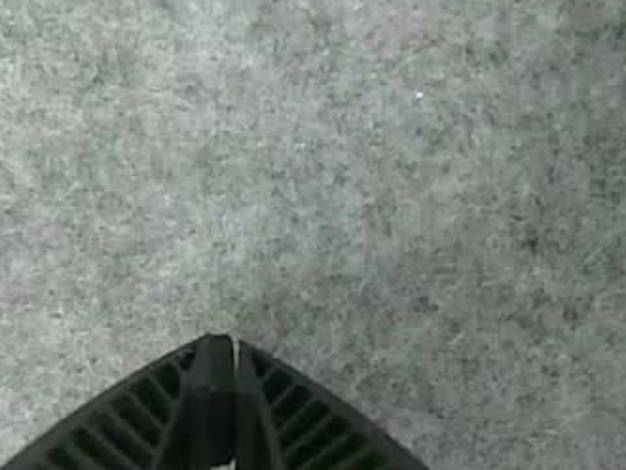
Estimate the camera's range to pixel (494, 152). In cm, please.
14.1 cm
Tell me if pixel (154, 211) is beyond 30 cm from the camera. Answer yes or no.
no
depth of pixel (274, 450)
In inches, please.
4.0 in
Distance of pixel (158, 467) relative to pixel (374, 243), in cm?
5.5 cm
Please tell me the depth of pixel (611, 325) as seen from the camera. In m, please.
0.138 m
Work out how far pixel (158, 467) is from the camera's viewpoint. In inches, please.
3.9 in
